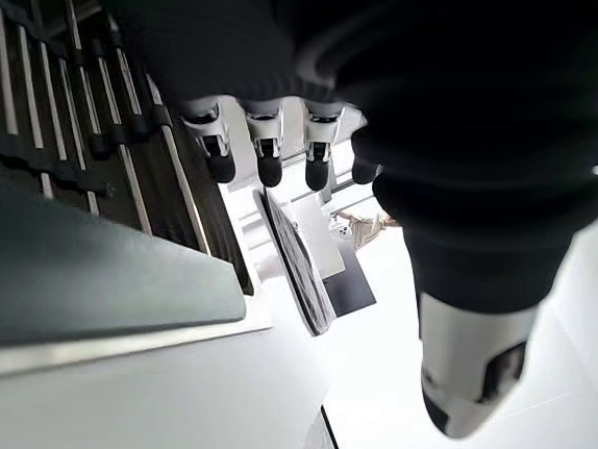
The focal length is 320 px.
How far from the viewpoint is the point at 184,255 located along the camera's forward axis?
0.14 metres

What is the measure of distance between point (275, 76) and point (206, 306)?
9.8 cm

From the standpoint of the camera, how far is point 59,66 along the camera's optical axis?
0.818 feet

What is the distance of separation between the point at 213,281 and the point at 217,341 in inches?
1.12

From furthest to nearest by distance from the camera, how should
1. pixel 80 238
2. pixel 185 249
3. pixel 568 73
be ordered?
1. pixel 185 249
2. pixel 80 238
3. pixel 568 73

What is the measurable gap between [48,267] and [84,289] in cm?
1.1

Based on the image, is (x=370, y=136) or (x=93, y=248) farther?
(x=93, y=248)

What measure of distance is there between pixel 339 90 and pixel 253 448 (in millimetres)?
136

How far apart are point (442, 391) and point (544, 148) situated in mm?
63

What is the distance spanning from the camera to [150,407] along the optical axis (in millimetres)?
90

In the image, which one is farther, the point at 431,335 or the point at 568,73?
the point at 431,335

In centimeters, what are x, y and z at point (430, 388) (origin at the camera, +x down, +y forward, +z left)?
(4.4, 8.3, -3.5)

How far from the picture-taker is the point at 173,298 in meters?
0.12

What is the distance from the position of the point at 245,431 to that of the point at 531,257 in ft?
0.41

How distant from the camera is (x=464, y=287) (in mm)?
64

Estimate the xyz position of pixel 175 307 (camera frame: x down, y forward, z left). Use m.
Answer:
(0.030, 0.116, 0.043)

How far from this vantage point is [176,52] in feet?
0.25

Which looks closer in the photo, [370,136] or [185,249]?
[370,136]

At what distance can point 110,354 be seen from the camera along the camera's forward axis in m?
0.09

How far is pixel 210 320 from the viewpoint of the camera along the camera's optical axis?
136 millimetres

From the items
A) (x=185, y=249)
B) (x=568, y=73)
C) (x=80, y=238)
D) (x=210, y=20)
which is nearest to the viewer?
(x=568, y=73)

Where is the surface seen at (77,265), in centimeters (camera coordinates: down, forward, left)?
(1.0, 8.1, 5.3)

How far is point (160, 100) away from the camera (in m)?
0.25
